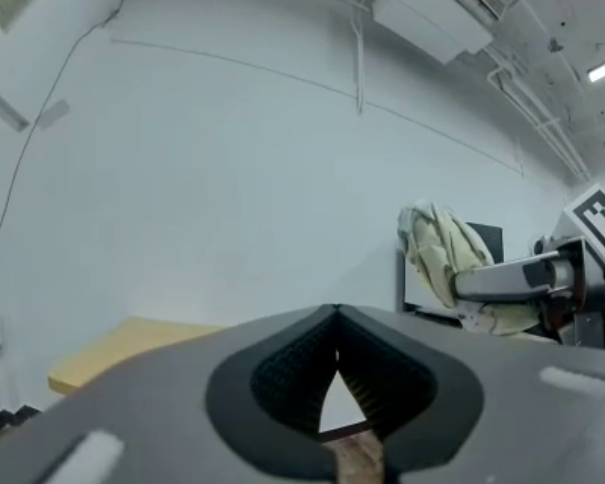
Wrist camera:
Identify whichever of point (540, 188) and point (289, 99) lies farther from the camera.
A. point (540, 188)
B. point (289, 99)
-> A.
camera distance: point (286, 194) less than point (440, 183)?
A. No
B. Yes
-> B.
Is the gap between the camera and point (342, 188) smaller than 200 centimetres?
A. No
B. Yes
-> B.
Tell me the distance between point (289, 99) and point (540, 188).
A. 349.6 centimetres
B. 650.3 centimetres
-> A.
